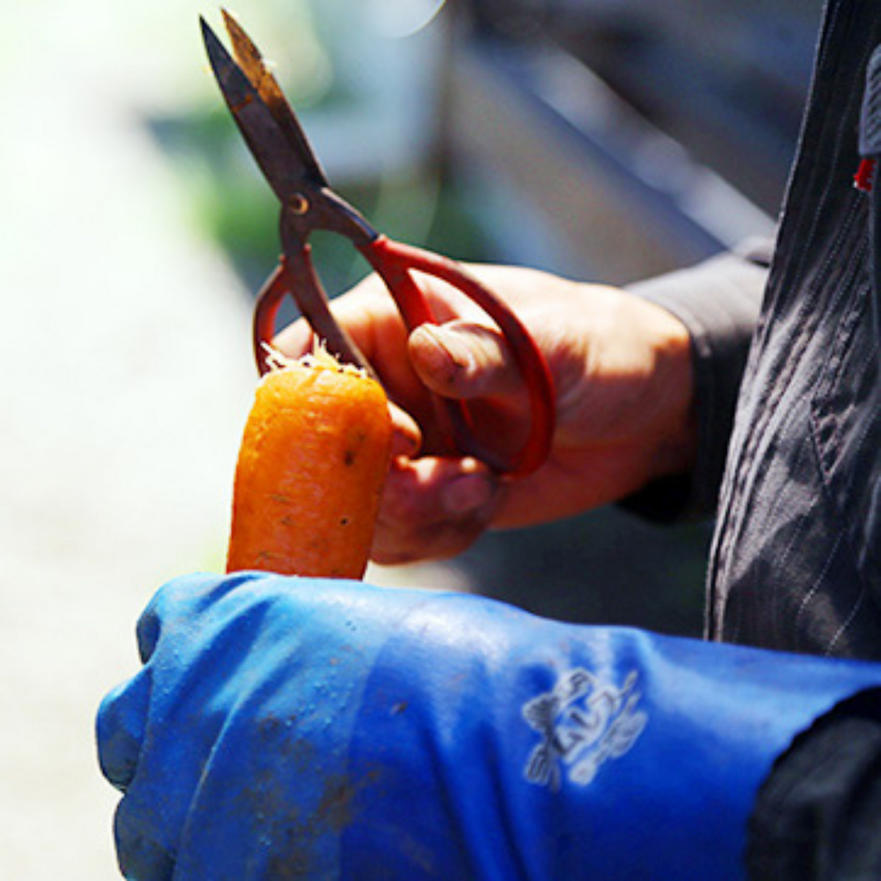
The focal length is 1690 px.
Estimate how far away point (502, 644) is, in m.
0.426
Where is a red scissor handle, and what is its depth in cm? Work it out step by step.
Position in the image: (510, 328)
Endpoints: (383, 235), (545, 459)
Apparent span = √((545 - 383)² + (459 - 235)²) = 276 px
Actual span ≈ 9.3 cm
Distance from the camera = focal length × actual span / apparent span = 1690 × 9.3 / 276 = 56.9 cm
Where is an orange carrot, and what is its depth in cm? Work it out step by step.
Position in the image: (311, 470)
Endpoints: (290, 574), (332, 358)
Apparent span = √((332 - 290)² + (574 - 358)²) = 220 px
Actual span ≈ 6.7 cm
Distance from the camera = focal length × actual span / apparent span = 1690 × 6.7 / 220 = 51.5 cm
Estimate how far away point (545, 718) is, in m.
0.417
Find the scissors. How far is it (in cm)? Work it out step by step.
Position in the image: (380, 253)
Endpoints: (203, 20), (535, 468)
Apparent span = √((535 - 203)² + (468 - 20)²) = 558 px
Actual span ≈ 18.5 cm
Distance from the camera = focal length × actual span / apparent span = 1690 × 18.5 / 558 = 56.0 cm
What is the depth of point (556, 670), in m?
0.421
